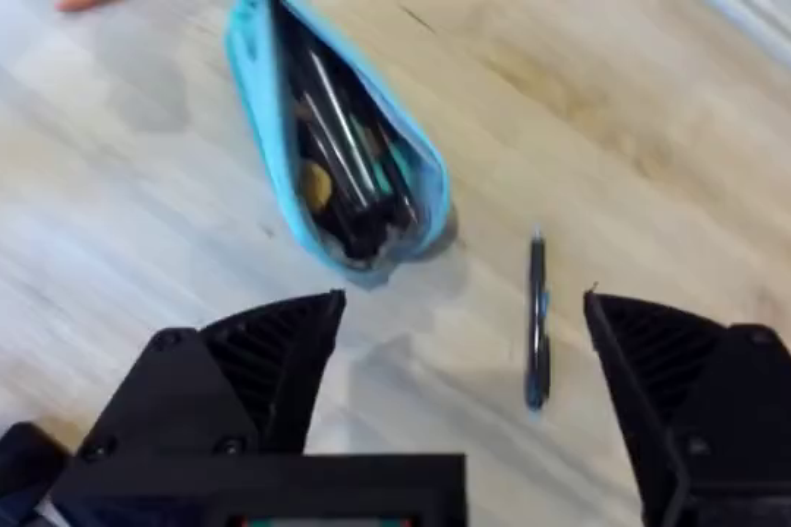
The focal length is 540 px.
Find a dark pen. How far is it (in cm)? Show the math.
Position in the image: (536, 316)
Endpoints: (537, 230), (537, 409)
Apparent size = 409 - 230 = 179 px
True size: about 13.5 cm
Distance = focal length * true size / apparent size = 540 * 13.5 / 179 = 40.7 cm
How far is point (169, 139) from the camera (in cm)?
40.4
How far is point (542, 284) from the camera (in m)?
0.407
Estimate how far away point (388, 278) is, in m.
0.404
